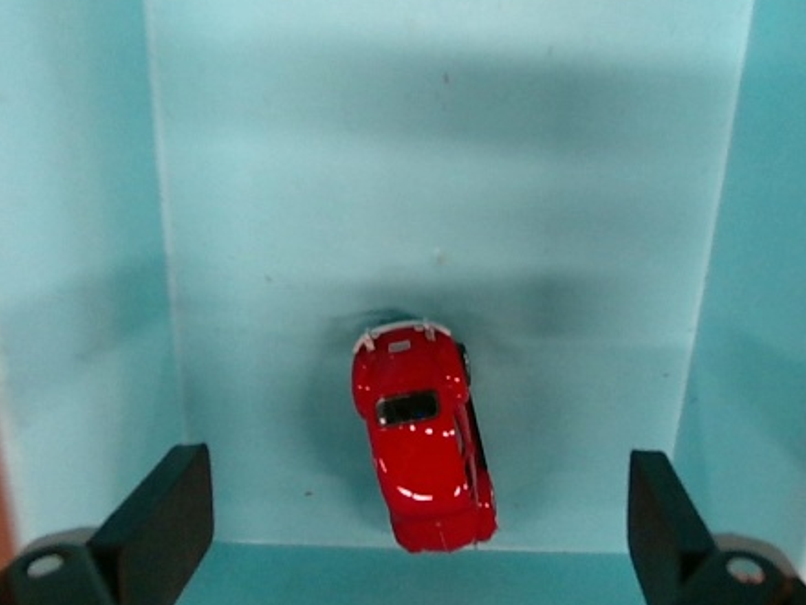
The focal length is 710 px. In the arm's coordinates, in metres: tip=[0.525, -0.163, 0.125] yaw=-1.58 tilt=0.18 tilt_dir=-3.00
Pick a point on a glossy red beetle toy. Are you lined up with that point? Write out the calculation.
Glossy red beetle toy: at (409, 371)
Spot straight below the gripper: (434, 265)
Gap right in the image ≈ -0.009 m
Gap up in the image ≈ -0.028 m
Image right, in the arm's axes = (cos(yaw), sin(yaw)) = (cos(-1.58), sin(-1.58)) = (-0.009, -1.000)
Image up, in the arm's axes = (-sin(yaw), cos(yaw)) = (1.000, -0.009)
Move = gap right · image right + gap up · image up = -0.009 · (-0.009, -1.000) + (-0.028) · (1.000, -0.009) = (-0.028, 0.009) m
Target = tip + move = (0.525, -0.163) + (-0.028, 0.009) = (0.497, -0.154) m
Length of the move = √((-0.028)² + 0.009²) = 0.029 m
Lined up (within 0.02 m)? 0.029 ≥ 0.02, so no
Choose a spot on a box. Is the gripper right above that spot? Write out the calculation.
Box: at (561, 65)
Spot straight below the gripper: (434, 265)
Gap right in the image ≈ 0.049 m
Gap up in the image ≈ 0.079 m
Image right, in the arm's axes = (cos(yaw), sin(yaw)) = (cos(-1.58), sin(-1.58)) = (-0.009, -1.000)
Image up, in the arm's axes = (-sin(yaw), cos(yaw)) = (1.000, -0.009)
Move = gap right · image right + gap up · image up = 0.049 · (-0.009, -1.000) + 0.079 · (1.000, -0.009) = (0.079, -0.050) m
Target = tip + move = (0.525, -0.163) + (0.079, -0.050) = (0.604, -0.213) m
Length of the move = √(0.079² + (-0.050)²) = 0.093 m
Lined up (within 0.02 m)? 0.093 ≥ 0.02, so no
